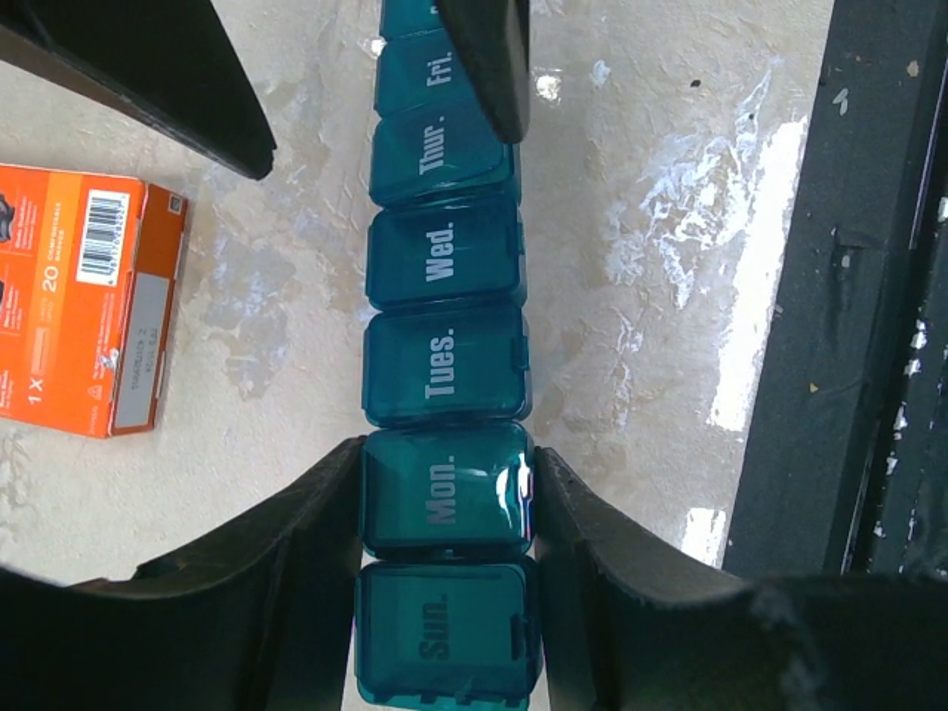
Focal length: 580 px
<question>Does a 5 cm opening suffice to grasp the teal pill organiser at <452, 366> across its width? Yes or no?</question>
<answer>yes</answer>
<question>Which is closer to where the photo was taken from, the teal pill organiser at <452, 366> or the orange box?</question>
<answer>the teal pill organiser</answer>
<question>What does the teal pill organiser at <452, 366> measure lengthwise? Report lengths in centimeters.</question>
<answer>3.9 cm</answer>
